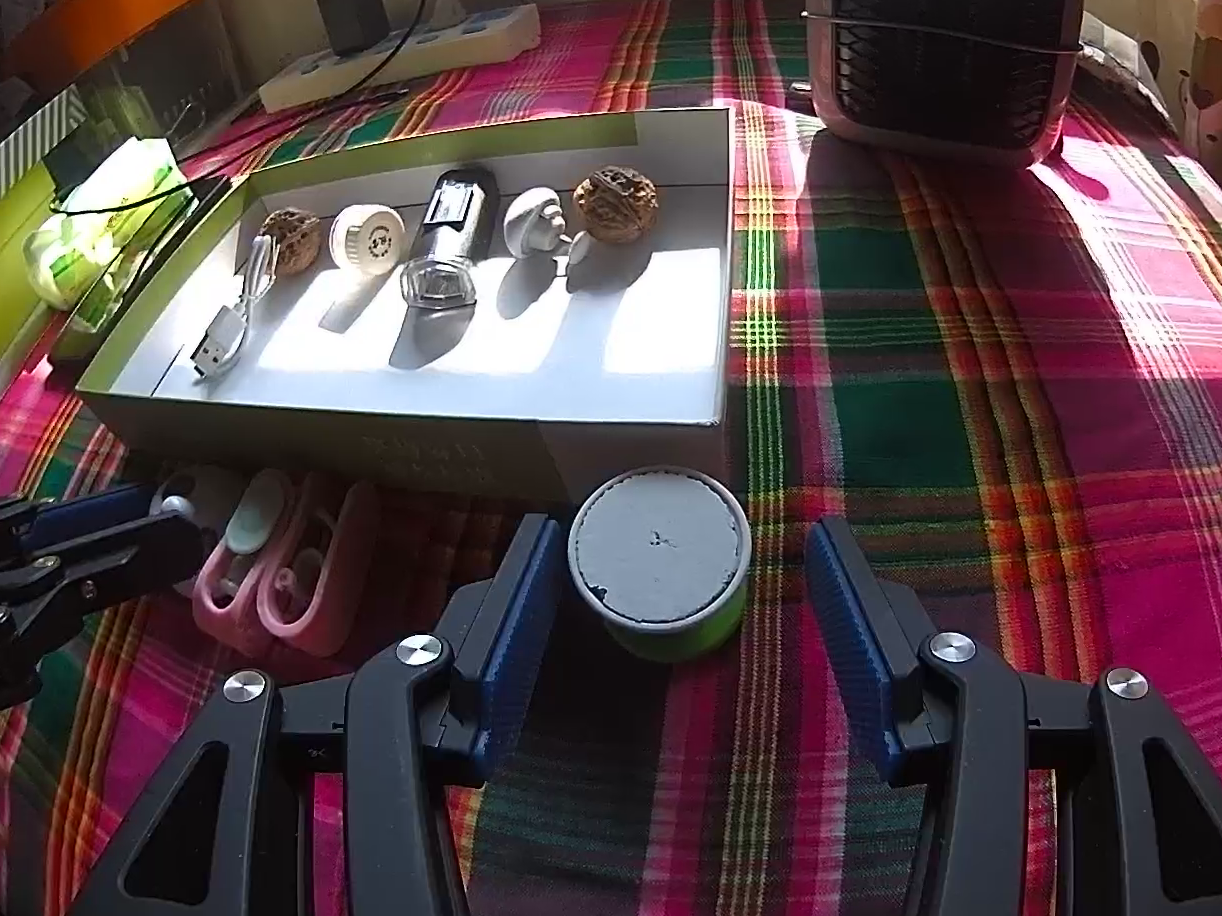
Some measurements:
Prompt: Range to the grey lid?
a: 2.2 inches
b: 4.4 inches
Response: b

Prompt: Would you mind estimating how wide the grey lid is?
a: 2.2 inches
b: 1.2 inches
Response: b

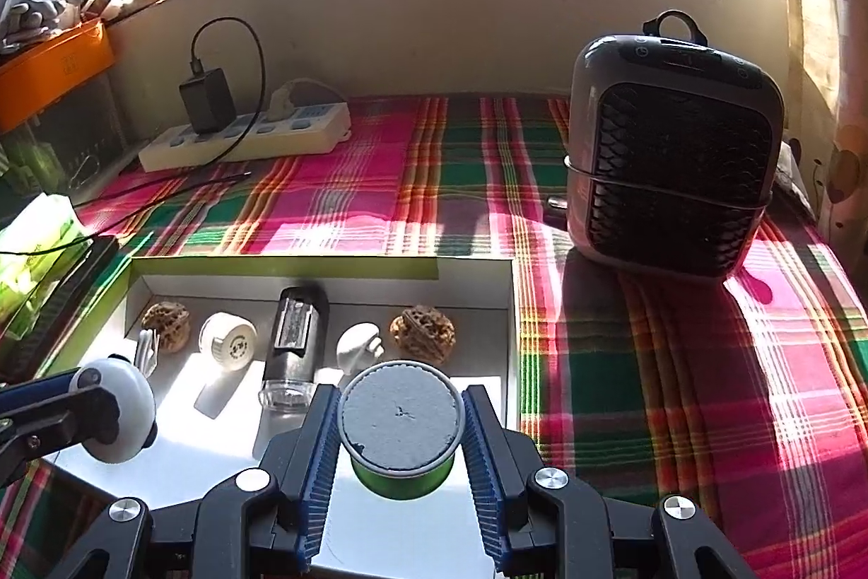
Prompt: Range to the dark mini heater @ 676,126?
a: 26.5 inches
b: 6.4 inches
c: 3.1 inches
d: 13.0 inches
Response: b

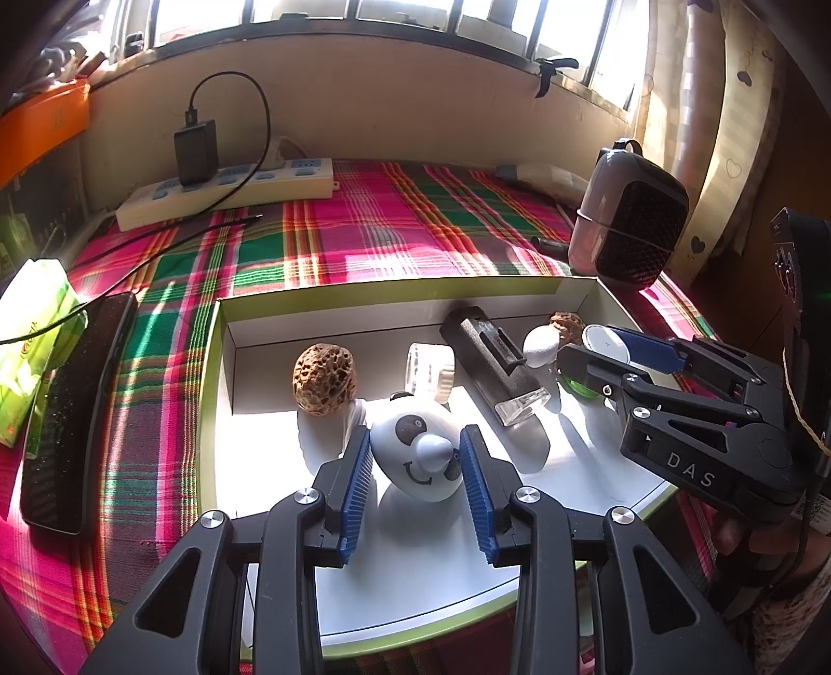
Prompt: Range to the walnut @ 324,385?
a: 8.8 inches
b: 4.8 inches
Response: b

